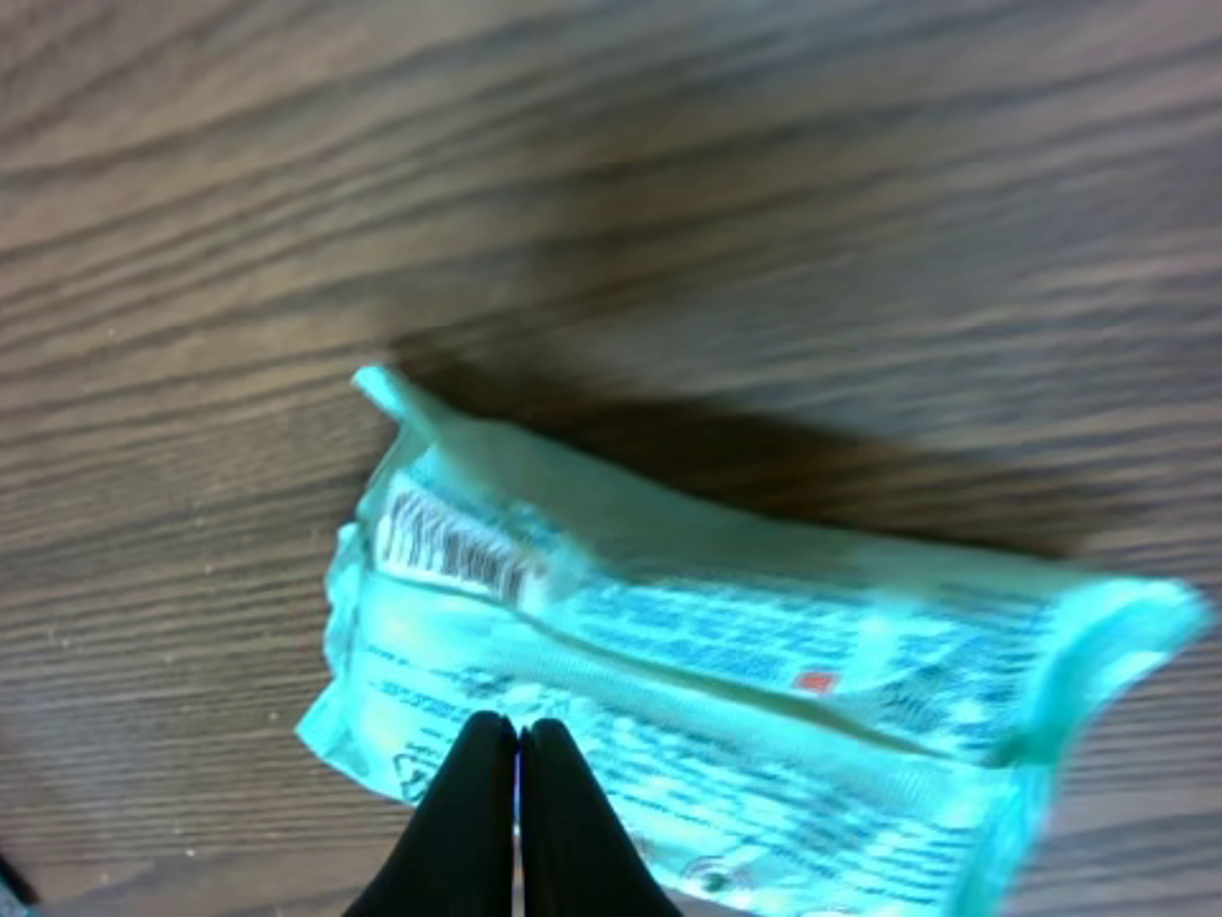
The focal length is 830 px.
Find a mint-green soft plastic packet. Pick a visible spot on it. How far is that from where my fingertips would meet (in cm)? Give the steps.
Where the fingertips would meet: at (522, 759), depth ≈ 9.5 cm
Mint-green soft plastic packet: at (823, 689), depth ≈ 13.0 cm
Forward = object depth - fingertip depth = 13.0 - 9.5 = 3.5 cm
Right of the fingertips ≈ 4.7 cm
Down from the fingertips ≈ 0.2 cm
Straight-line distance = sqrt(forward^2 + right^2 + down^2) = sqrt(3.5^2 + 4.7^2 + 0.2^2) = 5.9 cm
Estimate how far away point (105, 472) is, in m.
0.17
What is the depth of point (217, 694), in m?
0.18
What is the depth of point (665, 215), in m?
0.13
